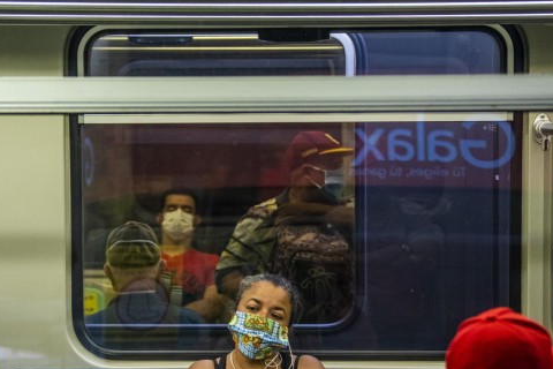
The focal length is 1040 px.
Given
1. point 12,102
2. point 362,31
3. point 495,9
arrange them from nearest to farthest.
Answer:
point 12,102, point 495,9, point 362,31

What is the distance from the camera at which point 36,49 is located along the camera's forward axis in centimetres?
399

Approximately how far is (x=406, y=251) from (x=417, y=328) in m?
0.31

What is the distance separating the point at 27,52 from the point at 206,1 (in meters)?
1.74

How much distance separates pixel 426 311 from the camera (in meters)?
4.19

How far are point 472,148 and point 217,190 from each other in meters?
1.02

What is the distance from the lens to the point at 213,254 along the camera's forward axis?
13.5ft

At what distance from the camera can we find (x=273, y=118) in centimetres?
390

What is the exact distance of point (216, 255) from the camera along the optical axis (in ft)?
13.5

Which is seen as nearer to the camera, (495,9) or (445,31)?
(495,9)

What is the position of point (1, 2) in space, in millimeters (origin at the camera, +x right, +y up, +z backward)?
(-702, 464, -2644)

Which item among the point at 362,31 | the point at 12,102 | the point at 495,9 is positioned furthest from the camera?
the point at 362,31

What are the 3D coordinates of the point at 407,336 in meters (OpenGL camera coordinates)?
(0.52, -0.61, -4.18)

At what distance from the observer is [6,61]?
3.98m

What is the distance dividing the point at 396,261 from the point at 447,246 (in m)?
0.21

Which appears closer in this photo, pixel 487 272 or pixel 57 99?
pixel 57 99

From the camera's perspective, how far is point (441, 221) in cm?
417

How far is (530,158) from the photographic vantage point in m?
4.18

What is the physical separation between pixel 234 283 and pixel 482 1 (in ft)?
5.73

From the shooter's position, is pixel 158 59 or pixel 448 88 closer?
pixel 448 88

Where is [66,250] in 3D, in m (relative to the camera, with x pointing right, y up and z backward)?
(-0.84, -0.26, -4.10)

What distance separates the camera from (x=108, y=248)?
13.4 ft

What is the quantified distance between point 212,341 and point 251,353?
0.40 meters
